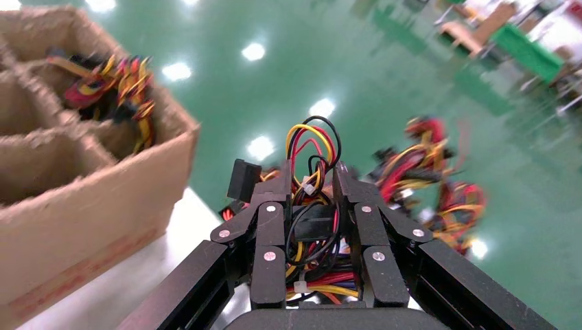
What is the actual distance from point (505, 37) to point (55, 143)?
4.688m

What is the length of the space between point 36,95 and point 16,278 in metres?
0.196

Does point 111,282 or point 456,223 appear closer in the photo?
point 456,223

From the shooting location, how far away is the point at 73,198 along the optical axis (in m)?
0.273

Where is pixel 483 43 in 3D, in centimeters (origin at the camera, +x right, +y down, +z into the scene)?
(244.3, -159.7, 380.1)

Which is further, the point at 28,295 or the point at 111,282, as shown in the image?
the point at 111,282

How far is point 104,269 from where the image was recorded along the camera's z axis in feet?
1.454

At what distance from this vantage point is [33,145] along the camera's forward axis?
1.004 feet

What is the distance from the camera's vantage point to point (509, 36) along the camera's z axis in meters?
3.642

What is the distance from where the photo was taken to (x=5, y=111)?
345 millimetres

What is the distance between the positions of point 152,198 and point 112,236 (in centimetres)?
7.1

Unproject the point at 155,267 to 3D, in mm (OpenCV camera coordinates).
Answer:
(-226, 162, 489)

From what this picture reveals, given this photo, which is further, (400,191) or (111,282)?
(111,282)

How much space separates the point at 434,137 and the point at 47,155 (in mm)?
456

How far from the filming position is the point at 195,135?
0.369m

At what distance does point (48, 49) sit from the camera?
0.398 meters

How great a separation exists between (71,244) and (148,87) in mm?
197

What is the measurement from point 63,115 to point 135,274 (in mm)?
266

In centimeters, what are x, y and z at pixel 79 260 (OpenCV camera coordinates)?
(-26.2, 11.4, 36.4)

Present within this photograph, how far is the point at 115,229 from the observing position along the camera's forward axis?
37.5 cm

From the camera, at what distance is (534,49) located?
3.581 metres
